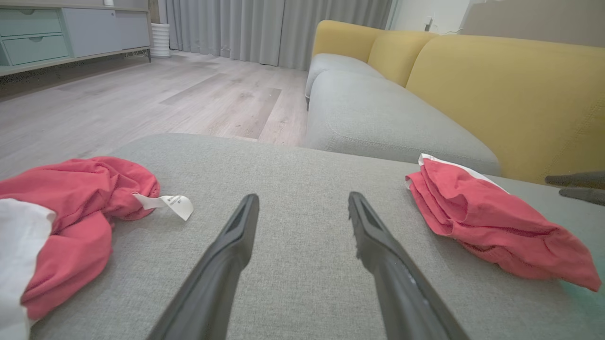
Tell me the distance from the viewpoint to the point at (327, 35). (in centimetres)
253.7cm
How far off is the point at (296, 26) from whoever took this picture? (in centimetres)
324.7cm
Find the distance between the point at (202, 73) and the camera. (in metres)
2.382m
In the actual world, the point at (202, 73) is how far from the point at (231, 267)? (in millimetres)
2769mm
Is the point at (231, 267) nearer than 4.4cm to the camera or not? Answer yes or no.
No
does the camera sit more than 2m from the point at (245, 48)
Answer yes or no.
Yes
